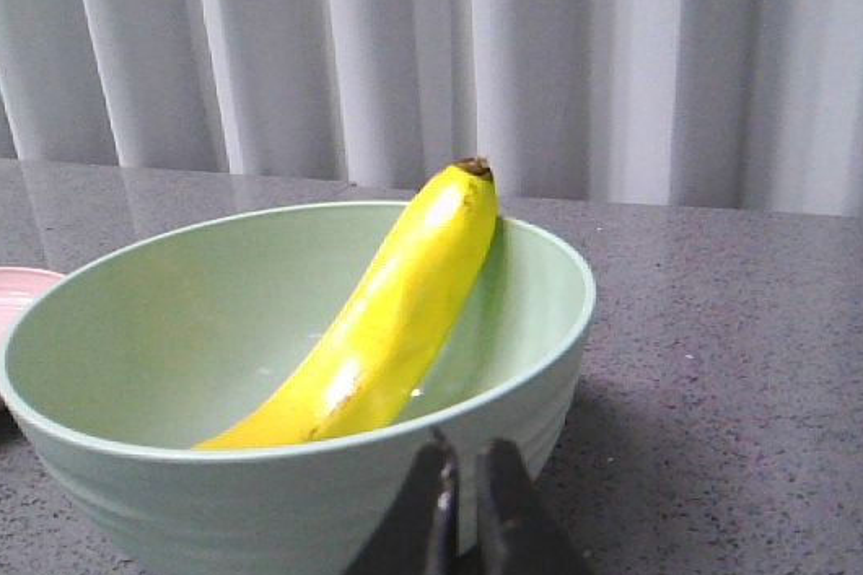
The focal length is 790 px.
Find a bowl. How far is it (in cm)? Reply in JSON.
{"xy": [155, 346], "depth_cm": 33.0}
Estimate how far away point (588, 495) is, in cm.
31.9
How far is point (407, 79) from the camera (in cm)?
72.3
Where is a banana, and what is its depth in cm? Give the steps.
Location: (380, 346)
Edges: (344, 306), (422, 375)
Size in the image = sqrt((422 - 344)**2 + (375 - 306)**2) = 104 px
Physical size ~ 4.2 cm
Distance from the camera = focal length * physical size / size in the image = 790 * 4.2 / 104 = 31.9 cm
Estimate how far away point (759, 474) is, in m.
0.325
